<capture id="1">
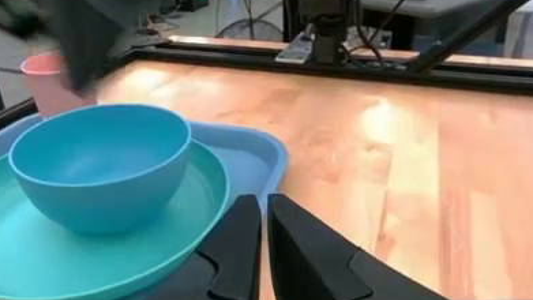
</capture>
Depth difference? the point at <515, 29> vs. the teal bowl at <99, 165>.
179.0 cm

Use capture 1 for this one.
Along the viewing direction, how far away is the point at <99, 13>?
18.9 cm

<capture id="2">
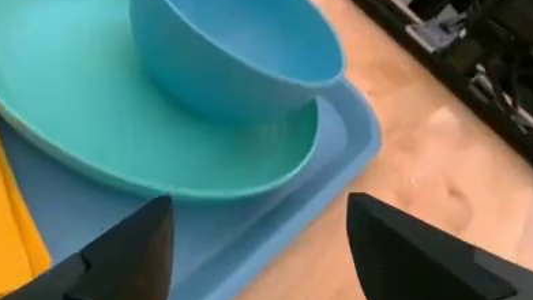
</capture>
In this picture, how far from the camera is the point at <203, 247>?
23.8 cm

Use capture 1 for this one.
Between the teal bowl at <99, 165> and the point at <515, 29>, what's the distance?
231.1 cm

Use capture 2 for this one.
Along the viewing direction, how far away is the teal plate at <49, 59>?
25.3 cm

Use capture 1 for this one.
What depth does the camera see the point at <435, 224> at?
40.8 cm

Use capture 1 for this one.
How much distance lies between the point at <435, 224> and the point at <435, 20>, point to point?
63.9 cm

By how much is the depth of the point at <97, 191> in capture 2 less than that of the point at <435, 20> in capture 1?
70.1 cm

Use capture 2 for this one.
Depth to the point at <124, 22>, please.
31.7 cm

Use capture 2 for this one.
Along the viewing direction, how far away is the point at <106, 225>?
21.2 cm

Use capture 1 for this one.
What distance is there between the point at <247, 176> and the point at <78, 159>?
17.2 cm

